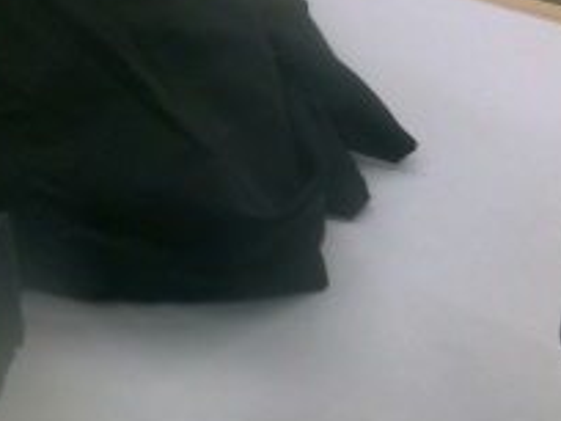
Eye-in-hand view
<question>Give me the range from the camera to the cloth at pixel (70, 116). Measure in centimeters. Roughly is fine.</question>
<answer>~16 centimeters</answer>
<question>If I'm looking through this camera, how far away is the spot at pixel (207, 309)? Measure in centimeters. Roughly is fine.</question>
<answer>~19 centimeters</answer>
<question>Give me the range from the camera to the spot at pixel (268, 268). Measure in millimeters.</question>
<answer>~183 millimeters</answer>
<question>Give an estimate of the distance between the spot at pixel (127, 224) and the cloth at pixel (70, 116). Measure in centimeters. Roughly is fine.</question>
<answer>~3 centimeters</answer>
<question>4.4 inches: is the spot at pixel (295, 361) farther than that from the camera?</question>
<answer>yes</answer>
